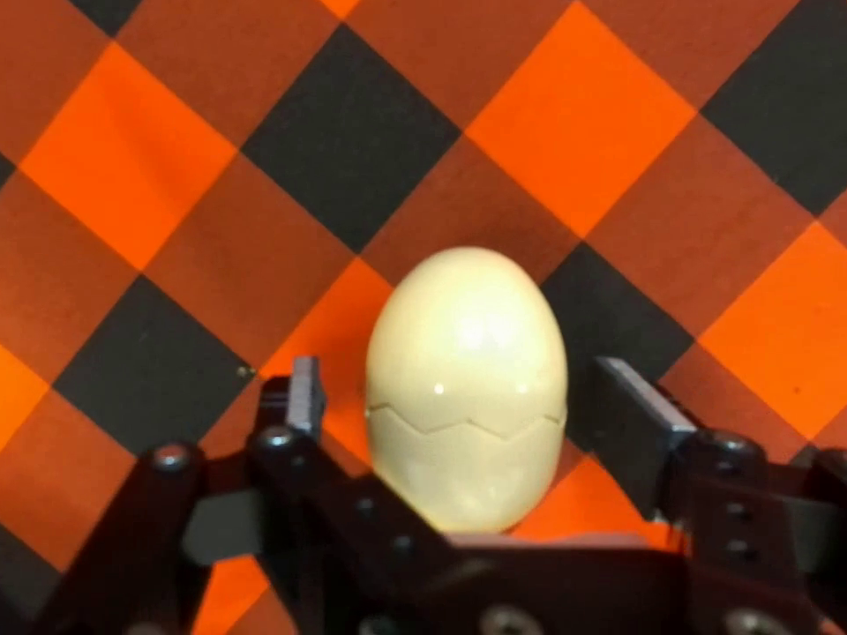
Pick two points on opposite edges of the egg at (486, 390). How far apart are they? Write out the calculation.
Actual size ≈ 4.1 cm
Endpoints: (365, 387), (566, 392)
Apparent size = sqrt((566 - 365)^2 + (392 - 387)^2) = 201 px
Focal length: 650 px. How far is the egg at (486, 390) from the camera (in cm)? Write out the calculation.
Distance = focal length * actual size / apparent size = 650 * 4.1 / 201 = 13.3 cm
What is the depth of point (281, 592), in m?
0.117
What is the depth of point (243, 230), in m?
0.164
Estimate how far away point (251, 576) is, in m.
0.181
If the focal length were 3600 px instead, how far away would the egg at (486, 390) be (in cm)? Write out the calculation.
Distance = focal length * actual size / apparent size = 3600 * 4.1 / 201 = 73.4 cm
